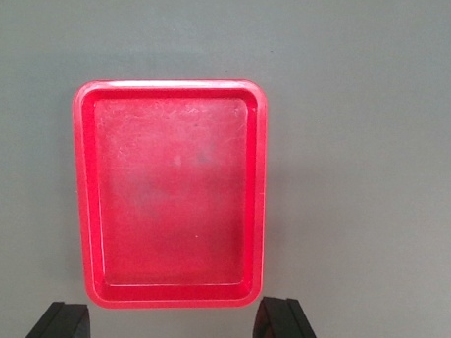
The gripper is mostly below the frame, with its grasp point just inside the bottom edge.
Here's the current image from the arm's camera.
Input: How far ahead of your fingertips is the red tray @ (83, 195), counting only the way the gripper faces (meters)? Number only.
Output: 0.382
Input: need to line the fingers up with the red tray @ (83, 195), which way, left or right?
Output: left
